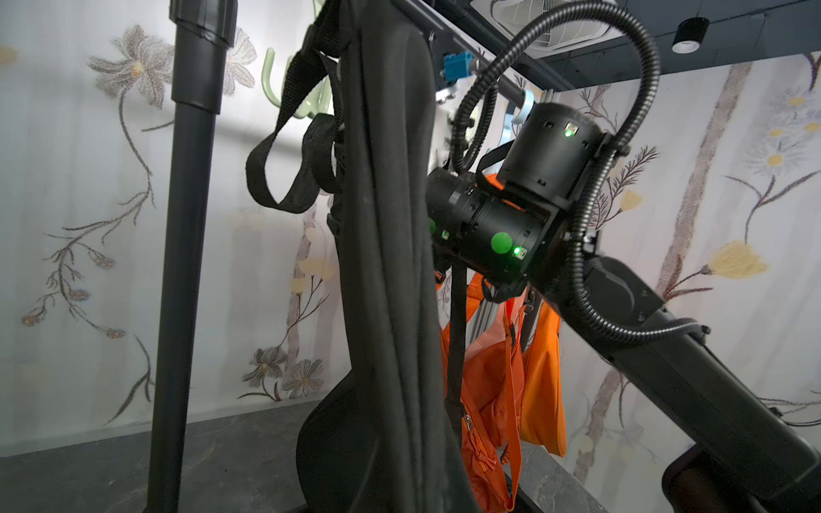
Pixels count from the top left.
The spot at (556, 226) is 51.7 cm above the floor.
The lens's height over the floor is 51.5 cm.
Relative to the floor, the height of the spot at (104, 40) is 58.9 cm.
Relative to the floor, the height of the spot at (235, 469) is 0.0 cm.
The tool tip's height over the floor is 44.8 cm.
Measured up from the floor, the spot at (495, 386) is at 27.2 cm.
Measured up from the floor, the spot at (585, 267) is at 49.6 cm.
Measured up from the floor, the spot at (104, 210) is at 35.2 cm.
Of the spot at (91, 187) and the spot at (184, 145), the spot at (184, 145) is higher.
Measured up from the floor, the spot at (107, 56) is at 57.1 cm.
